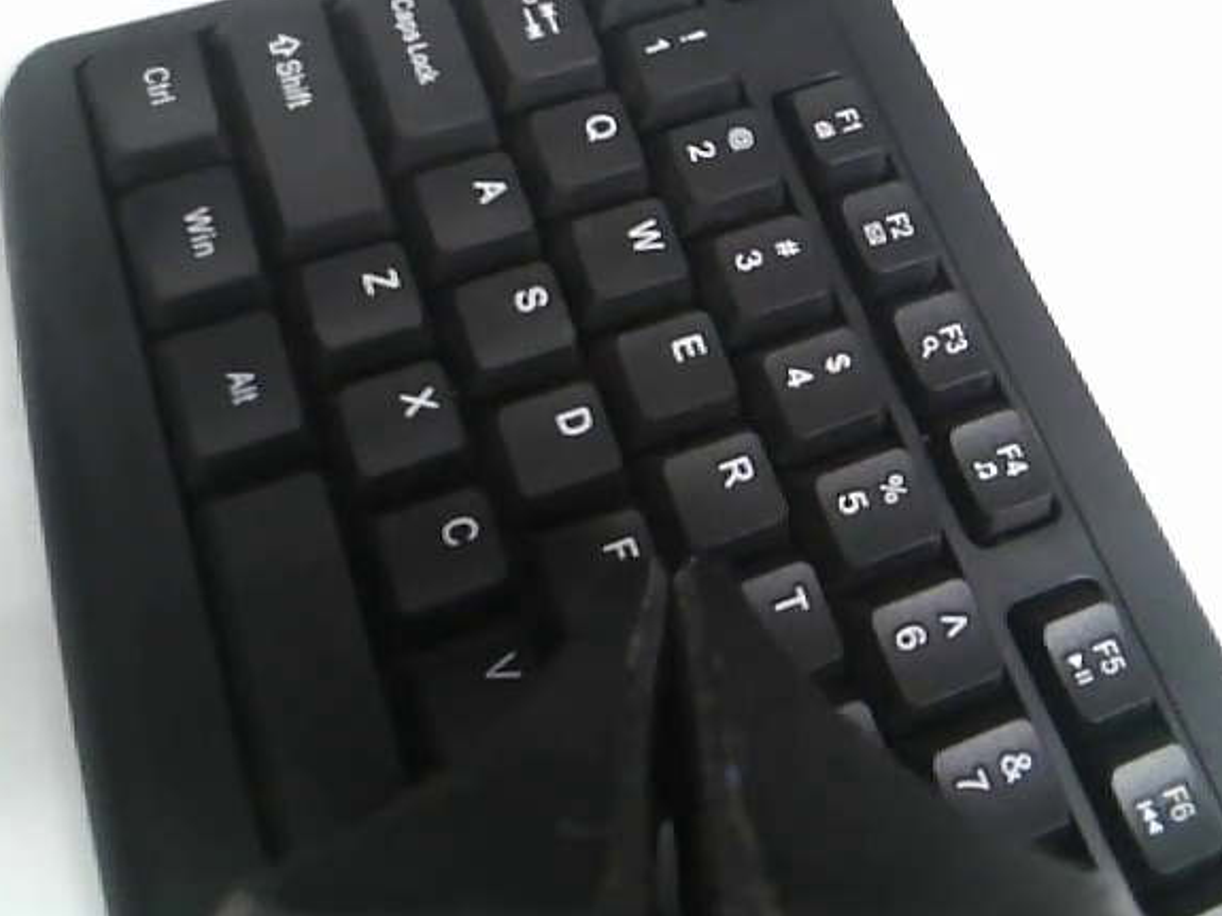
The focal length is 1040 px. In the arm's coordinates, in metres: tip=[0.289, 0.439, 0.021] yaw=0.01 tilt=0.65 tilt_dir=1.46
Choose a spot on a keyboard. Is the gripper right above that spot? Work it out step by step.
Keyboard: at (466, 281)
Spot straight below the gripper: (654, 696)
Gap right in the image ≈ -0.027 m
Gap up in the image ≈ 0.056 m
Image right, in the arm's axes = (cos(yaw), sin(yaw)) = (cos(0.01), sin(0.01)) = (1.000, 0.010)
Image up, in the arm's axes = (-sin(yaw), cos(yaw)) = (-0.010, 1.000)
Move = gap right · image right + gap up · image up = -0.027 · (1.000, 0.010) + 0.056 · (-0.010, 1.000) = (-0.028, 0.056) m
Target = tip + move = (0.289, 0.439) + (-0.028, 0.056) = (0.261, 0.495) m
Distance to move = √((-0.028)² + 0.056²) = 0.063 m
Lined up (within 0.02 m)? 0.063 ≥ 0.02, so no
